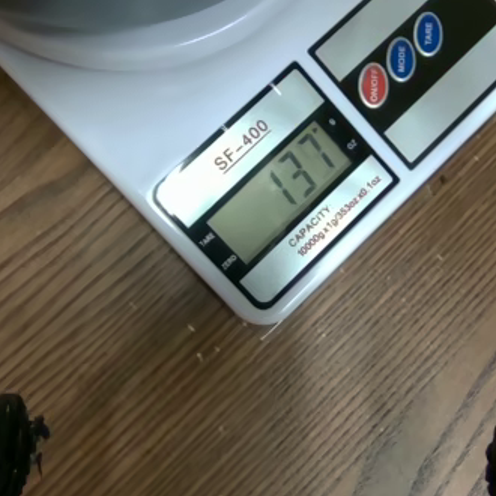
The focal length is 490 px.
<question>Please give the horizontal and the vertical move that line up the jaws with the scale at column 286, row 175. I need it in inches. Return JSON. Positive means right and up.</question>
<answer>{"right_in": 0.2, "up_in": 0.9}</answer>
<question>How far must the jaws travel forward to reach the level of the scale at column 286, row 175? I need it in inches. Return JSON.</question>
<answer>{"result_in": 3.6}</answer>
